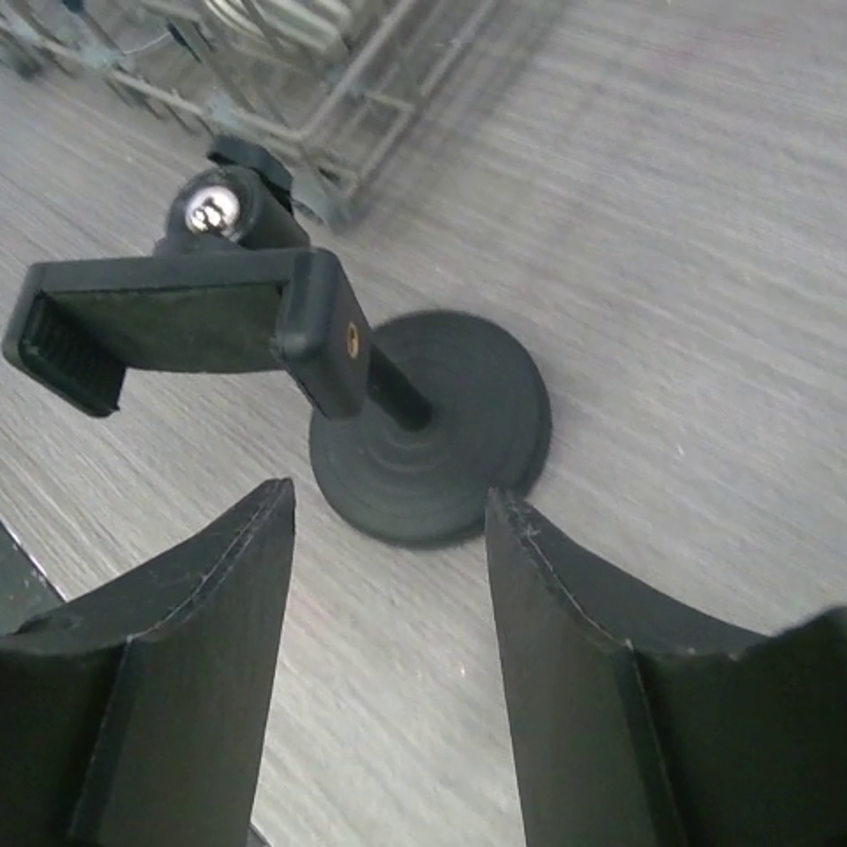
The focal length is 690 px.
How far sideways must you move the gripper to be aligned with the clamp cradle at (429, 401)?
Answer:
1.5 centimeters right
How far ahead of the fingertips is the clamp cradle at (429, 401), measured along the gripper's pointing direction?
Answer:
12.2 centimeters
